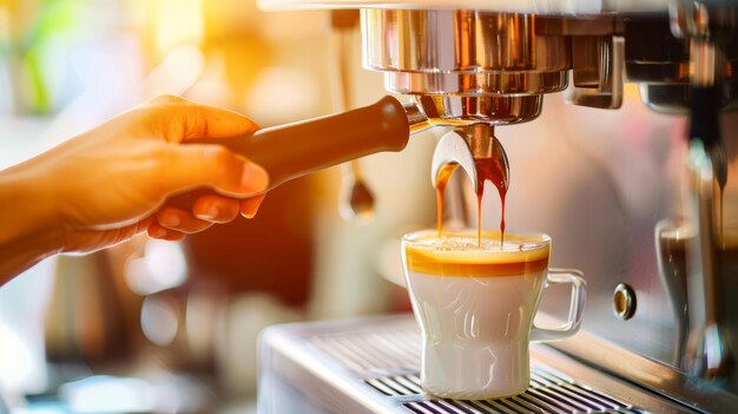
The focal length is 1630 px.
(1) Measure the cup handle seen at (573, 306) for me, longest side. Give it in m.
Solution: 0.036
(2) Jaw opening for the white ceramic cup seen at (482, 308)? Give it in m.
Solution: 0.079
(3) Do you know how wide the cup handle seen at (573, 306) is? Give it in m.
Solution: 0.023
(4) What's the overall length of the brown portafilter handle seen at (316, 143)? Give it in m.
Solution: 0.113
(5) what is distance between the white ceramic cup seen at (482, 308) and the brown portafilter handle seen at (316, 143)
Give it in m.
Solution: 0.121
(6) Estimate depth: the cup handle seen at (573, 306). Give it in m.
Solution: 0.807
